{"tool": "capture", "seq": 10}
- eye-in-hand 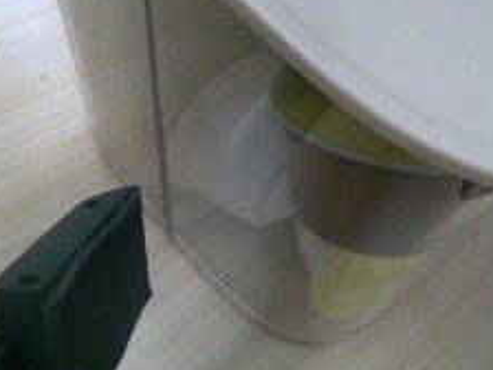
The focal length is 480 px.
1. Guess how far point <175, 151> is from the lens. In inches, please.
5.3
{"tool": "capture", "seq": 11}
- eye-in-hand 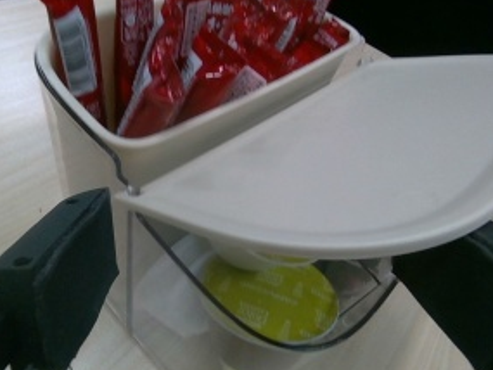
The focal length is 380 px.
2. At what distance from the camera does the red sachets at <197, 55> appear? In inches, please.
5.4
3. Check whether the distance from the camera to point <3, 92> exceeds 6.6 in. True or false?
True.
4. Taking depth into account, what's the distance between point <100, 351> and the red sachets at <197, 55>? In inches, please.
6.3
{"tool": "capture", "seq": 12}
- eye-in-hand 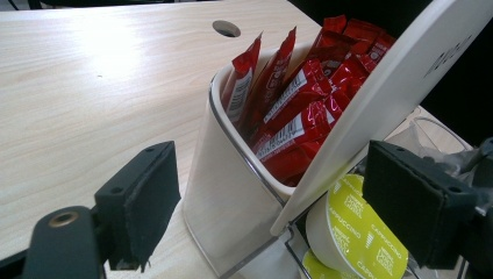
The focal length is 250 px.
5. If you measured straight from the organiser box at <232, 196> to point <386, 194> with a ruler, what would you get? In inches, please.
2.7
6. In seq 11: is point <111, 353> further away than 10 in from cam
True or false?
False.
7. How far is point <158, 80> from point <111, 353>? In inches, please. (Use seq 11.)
6.0
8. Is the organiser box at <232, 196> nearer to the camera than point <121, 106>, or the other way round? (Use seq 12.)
organiser box at <232, 196>
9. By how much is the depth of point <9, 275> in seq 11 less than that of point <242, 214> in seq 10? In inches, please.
3.3
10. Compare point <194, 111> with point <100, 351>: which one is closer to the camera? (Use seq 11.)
point <194, 111>
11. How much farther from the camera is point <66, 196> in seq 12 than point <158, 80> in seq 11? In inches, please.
2.8
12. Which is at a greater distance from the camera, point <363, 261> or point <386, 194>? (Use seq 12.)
point <363, 261>
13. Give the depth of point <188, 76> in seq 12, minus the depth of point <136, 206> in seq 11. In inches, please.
8.4
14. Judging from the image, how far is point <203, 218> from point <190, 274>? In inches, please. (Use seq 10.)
1.1
